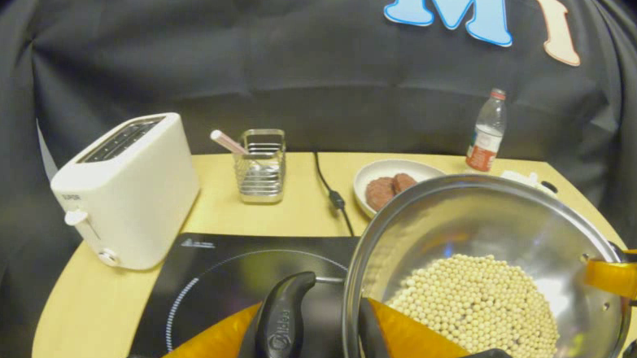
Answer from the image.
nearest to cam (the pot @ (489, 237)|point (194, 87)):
The pot @ (489, 237).
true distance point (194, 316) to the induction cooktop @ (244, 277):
7.1 cm.
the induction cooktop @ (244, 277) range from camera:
24.3 cm.
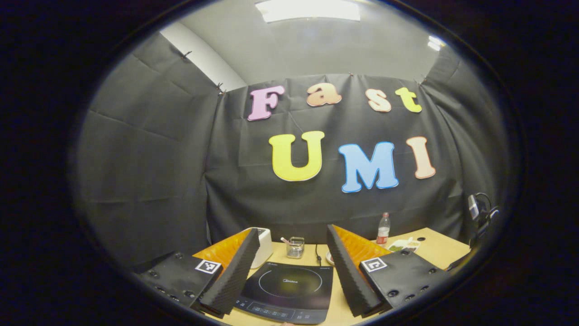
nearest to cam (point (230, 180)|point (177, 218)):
Point (177, 218).
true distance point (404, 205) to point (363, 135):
57.7 cm.
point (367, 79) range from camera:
95.4 cm.
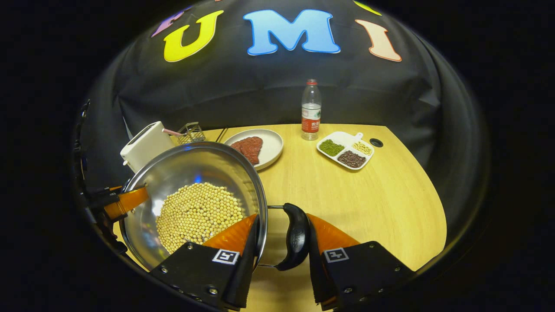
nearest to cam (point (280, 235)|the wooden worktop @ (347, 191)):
Point (280, 235).
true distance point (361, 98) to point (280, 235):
57.9 cm.
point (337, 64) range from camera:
36.2 cm.
